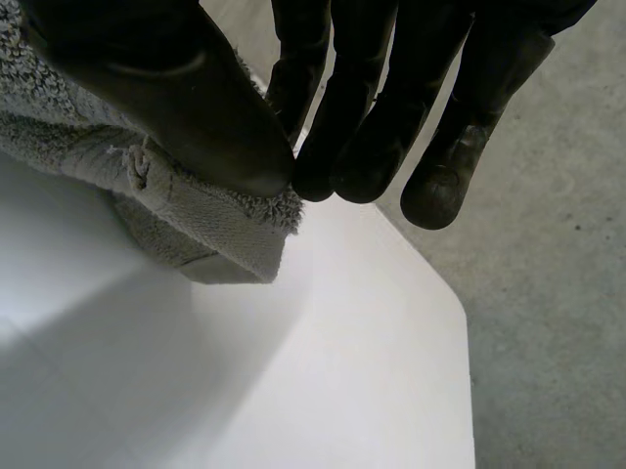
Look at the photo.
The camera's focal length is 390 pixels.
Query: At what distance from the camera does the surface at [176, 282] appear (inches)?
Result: 10.0 in.
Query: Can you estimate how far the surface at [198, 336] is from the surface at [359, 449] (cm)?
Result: 14.6 cm.
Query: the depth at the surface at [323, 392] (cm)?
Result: 28.8 cm.
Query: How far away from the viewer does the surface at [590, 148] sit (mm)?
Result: 536 mm.
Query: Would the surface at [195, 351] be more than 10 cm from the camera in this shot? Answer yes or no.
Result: Yes.
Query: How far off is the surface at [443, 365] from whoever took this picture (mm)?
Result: 463 mm.
